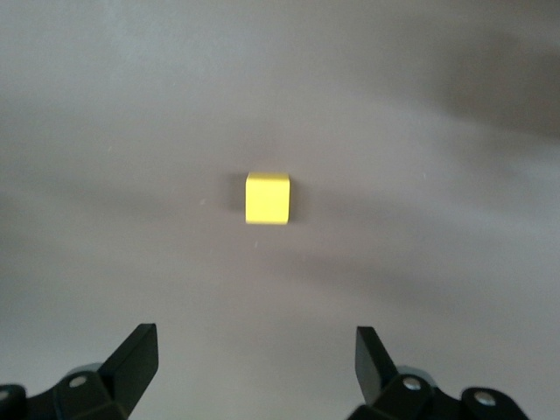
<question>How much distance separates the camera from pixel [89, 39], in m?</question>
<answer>Roughly 0.384 m.</answer>
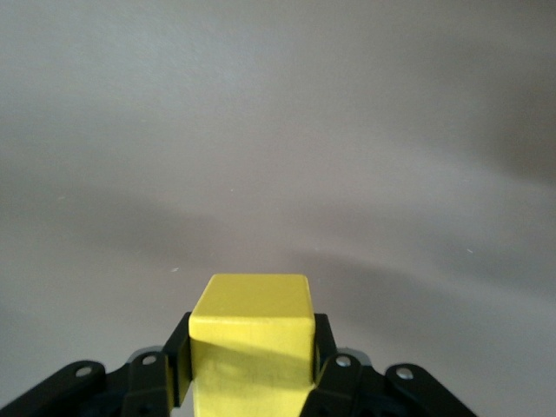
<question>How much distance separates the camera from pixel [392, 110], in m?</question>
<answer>Roughly 0.287 m.</answer>
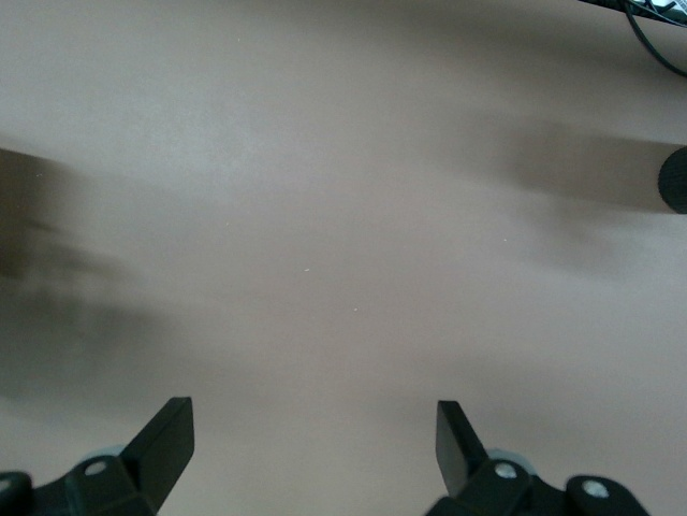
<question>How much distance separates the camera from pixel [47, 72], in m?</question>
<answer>Roughly 0.578 m.</answer>
